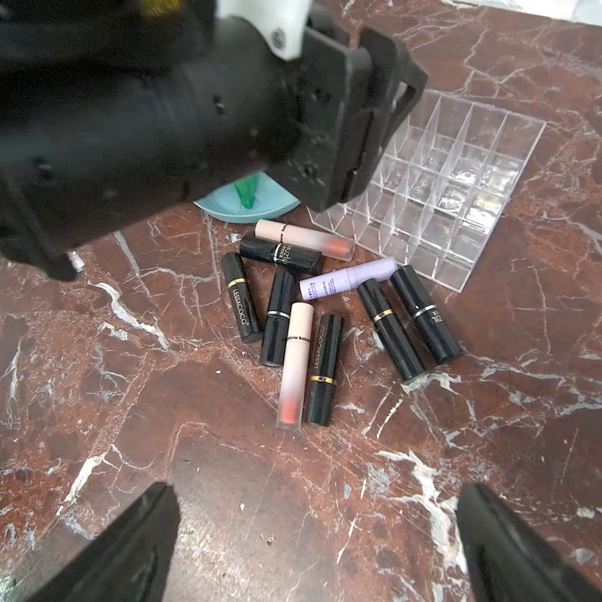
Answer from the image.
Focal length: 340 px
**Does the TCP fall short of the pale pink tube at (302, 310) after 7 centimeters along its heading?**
Yep.

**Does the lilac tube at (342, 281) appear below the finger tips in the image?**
Nope.

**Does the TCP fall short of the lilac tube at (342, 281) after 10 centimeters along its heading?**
Yep.

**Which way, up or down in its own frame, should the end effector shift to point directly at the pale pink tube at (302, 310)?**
You'd move down.

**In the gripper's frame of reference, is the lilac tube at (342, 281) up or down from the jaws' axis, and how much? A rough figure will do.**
The gripper should go 2 centimeters down.

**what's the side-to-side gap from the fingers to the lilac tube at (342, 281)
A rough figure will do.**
Close to 2 centimeters to the right.

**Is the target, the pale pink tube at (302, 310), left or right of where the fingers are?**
The pale pink tube at (302, 310)? left.

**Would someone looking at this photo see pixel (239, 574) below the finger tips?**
Yep.

